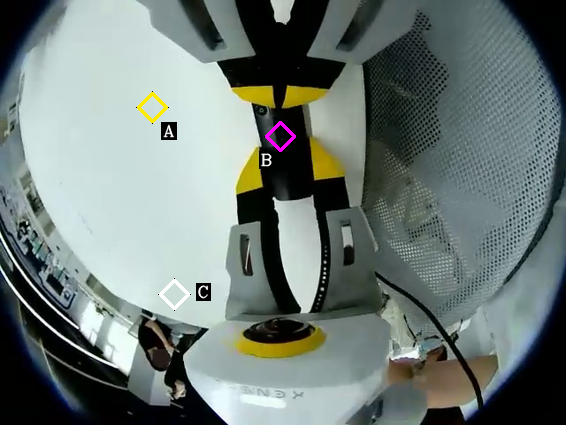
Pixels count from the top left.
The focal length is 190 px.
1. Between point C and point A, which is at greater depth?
point C
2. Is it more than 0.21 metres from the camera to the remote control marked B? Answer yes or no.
no
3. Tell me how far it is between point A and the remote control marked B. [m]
0.139
